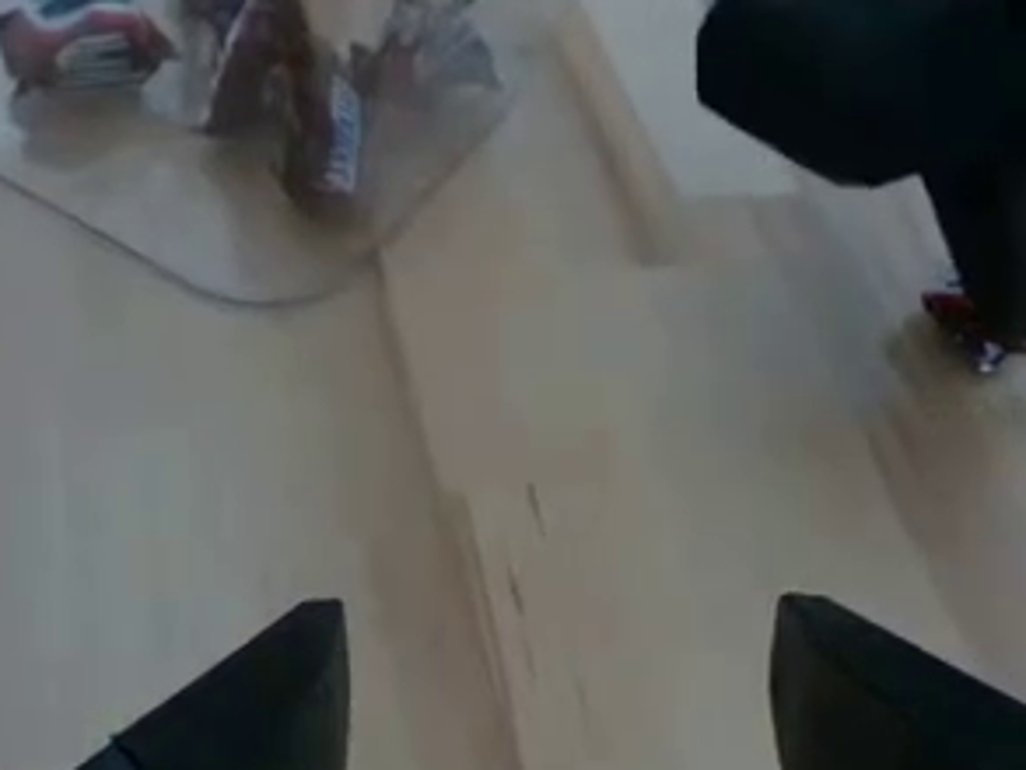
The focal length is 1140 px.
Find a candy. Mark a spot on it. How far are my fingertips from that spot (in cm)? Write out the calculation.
Where the fingertips would meet: pixel (538, 644), depth ≈ 10.9 cm
Candy: pixel (78, 40), depth ≈ 30.0 cm
Forward = object depth − fingertip depth = 30.0 − 10.9 = 19.1 cm
Right of the fingertips ≈ -10.3 cm
Down from the fingertips ≈ -12.7 cm
Straight-line distance = √(forward² + right² + down²) = √(19.1² + (-10.3)² + (-12.7)²) = 25.1 cm
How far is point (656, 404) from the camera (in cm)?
28.4
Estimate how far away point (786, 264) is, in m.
0.322
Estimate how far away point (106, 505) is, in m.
0.243
